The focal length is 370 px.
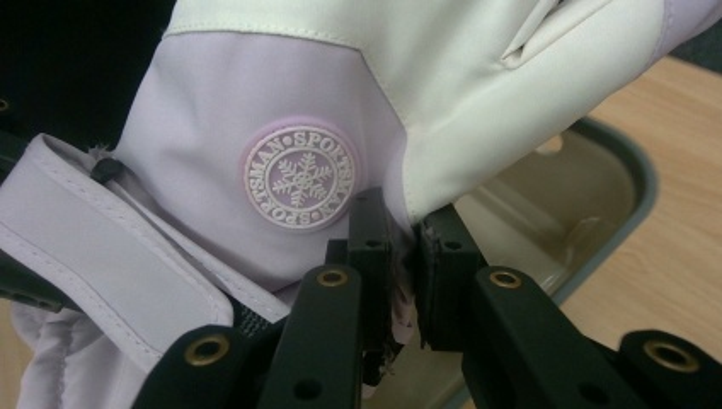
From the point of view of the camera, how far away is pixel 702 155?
265 millimetres

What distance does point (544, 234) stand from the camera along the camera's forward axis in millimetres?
251

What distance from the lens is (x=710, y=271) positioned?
0.224m

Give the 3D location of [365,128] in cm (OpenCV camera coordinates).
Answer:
(0.1, -1.8, 8.8)

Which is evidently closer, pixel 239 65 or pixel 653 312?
pixel 239 65

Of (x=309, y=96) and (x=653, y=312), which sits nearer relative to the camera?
(x=309, y=96)

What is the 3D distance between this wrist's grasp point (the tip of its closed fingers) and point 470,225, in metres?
0.166

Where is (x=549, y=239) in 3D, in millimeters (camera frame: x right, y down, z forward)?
(127, 24, 249)

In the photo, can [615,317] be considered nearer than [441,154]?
No

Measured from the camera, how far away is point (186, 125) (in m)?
0.086

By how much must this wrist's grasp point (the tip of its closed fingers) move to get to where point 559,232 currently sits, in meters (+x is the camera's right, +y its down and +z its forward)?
(0.126, 0.013, 0.137)

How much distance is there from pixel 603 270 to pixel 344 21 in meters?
0.235

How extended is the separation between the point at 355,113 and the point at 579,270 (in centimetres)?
12.5

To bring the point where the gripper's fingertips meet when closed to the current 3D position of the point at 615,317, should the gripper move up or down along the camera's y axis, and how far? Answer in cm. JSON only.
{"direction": "down", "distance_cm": 6.1}

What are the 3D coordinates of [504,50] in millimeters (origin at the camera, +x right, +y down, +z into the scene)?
(33, -36, 85)

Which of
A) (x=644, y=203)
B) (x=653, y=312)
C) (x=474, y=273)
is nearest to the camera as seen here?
(x=474, y=273)

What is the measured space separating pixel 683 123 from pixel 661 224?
0.314 feet

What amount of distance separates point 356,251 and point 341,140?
0.027 m

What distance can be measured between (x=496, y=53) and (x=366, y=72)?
0.030m

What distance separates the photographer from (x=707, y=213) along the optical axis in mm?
243

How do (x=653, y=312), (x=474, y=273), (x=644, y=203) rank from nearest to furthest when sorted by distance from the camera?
(x=474, y=273), (x=644, y=203), (x=653, y=312)

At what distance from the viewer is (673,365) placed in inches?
2.04

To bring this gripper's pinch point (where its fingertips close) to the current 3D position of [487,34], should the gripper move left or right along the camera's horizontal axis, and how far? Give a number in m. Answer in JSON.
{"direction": "right", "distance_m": 0.020}

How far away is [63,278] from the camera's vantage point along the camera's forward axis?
84 millimetres

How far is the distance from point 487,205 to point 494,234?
0.076ft

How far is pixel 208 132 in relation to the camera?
85 millimetres

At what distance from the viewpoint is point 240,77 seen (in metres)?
0.082
